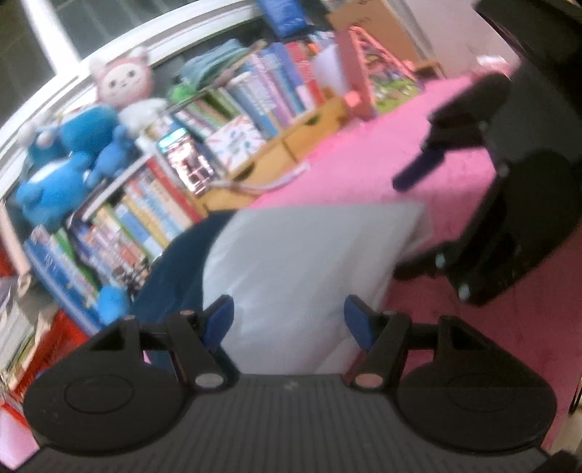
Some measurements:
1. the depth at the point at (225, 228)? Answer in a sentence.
From where the picture was taken, the point at (225, 228) is about 31.9 centimetres away.
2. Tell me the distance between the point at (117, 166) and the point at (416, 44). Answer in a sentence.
The segment joining the point at (117, 166) and the point at (416, 44) has a length of 78.9 centimetres.
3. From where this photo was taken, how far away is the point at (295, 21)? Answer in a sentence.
The range from the camera to the point at (295, 21) is 59.3 centimetres.
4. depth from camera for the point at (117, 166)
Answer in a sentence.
Along the camera's viewing axis, the point at (117, 166) is 46.8 centimetres out.
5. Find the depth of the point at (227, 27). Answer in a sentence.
The image puts the point at (227, 27) at a depth of 68.3 centimetres.
